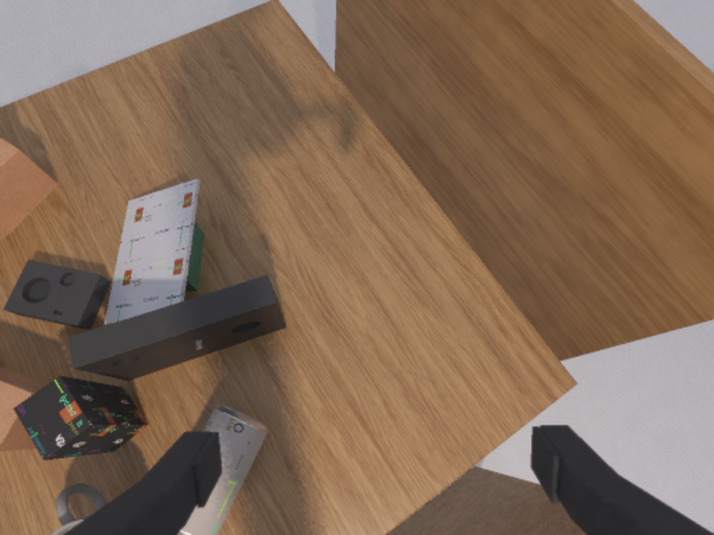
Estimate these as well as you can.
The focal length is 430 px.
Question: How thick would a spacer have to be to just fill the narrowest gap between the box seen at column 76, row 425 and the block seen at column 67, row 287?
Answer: 9 cm

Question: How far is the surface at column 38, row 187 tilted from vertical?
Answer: 0°

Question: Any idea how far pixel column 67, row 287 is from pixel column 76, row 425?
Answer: 22 cm

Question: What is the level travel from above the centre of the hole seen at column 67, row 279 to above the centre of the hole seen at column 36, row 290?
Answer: 4 cm

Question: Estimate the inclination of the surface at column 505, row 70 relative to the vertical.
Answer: 0°

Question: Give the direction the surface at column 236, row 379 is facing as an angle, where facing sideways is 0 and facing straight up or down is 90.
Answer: 90°

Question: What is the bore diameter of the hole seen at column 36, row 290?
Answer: 3 cm

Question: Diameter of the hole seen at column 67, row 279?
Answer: 2 cm

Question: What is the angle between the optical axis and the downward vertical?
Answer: 20°

